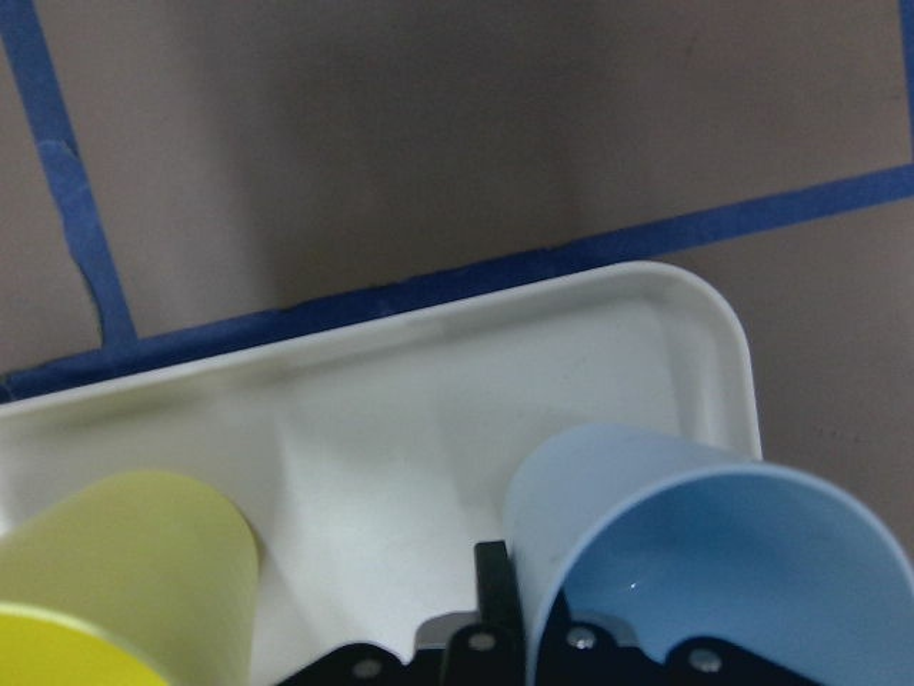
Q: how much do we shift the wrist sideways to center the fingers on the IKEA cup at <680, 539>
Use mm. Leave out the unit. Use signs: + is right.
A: +50
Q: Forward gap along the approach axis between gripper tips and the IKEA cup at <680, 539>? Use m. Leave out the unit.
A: 0.030
